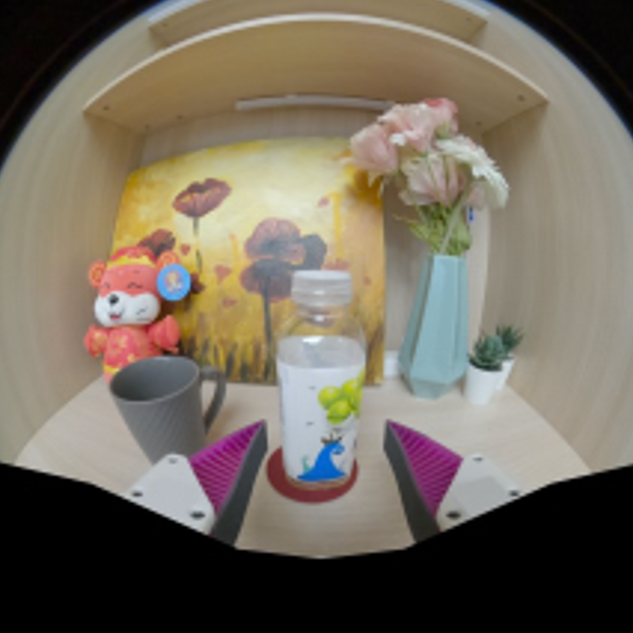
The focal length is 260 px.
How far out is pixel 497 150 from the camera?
32.3cm

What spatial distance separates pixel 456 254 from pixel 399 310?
7.13 inches

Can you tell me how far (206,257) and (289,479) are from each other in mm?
325

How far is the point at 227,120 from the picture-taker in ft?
1.239

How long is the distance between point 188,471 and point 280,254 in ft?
1.049

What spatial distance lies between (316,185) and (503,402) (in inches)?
17.48

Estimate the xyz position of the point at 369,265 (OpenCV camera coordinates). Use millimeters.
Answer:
(76, -73, 363)

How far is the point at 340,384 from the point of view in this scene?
0.531 ft

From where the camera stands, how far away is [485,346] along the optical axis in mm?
308

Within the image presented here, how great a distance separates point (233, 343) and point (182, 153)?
1.312 feet

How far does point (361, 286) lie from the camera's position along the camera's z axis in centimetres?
36.5

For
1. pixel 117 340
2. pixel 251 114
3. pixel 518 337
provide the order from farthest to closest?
pixel 251 114, pixel 518 337, pixel 117 340

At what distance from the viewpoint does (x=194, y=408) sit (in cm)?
18.4

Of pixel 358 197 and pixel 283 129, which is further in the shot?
pixel 283 129

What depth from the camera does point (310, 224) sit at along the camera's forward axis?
362 millimetres

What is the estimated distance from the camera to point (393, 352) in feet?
1.494

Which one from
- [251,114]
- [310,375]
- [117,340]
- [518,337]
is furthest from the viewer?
[251,114]

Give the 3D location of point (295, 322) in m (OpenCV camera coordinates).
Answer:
(-0.013, 0.004, 0.166)

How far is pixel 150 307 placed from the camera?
0.987 ft

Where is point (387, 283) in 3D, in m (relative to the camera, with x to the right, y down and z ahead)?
(0.127, -0.059, 0.452)

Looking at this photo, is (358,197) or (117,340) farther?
(358,197)

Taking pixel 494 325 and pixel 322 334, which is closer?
pixel 322 334

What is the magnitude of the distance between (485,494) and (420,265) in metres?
0.436
